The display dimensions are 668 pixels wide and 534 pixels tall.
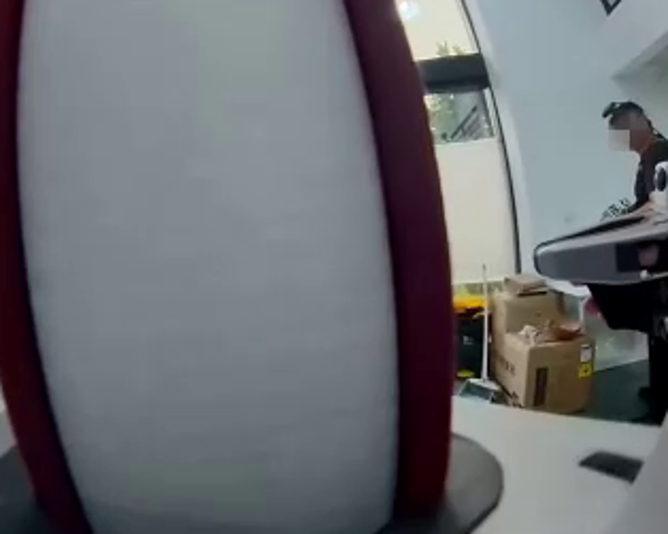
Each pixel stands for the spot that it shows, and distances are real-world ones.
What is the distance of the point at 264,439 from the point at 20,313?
8.7 cm

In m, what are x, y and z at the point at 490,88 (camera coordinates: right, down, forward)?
(1.551, -1.591, 2.764)

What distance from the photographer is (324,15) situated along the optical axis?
80 mm

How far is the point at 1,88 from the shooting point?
57mm

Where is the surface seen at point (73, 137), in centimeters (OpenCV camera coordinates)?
(-7.0, -3.5, 6.4)

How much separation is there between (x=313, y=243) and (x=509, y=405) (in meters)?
2.607

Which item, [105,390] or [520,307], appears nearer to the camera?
[105,390]

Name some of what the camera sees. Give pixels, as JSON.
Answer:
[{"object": "book", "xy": [203, 192]}]

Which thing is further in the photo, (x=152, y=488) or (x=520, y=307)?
(x=520, y=307)

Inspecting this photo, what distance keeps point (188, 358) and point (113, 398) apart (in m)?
0.028

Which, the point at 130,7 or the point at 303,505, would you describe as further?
the point at 303,505

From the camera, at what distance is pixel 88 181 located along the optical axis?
0.220 feet

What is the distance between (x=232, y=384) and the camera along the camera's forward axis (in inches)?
3.39

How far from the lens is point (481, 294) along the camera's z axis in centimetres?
297.3

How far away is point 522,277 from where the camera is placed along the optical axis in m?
2.524

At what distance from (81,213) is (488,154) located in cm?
332.8

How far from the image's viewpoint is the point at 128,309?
7.5 centimetres

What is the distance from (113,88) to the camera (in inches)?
2.54
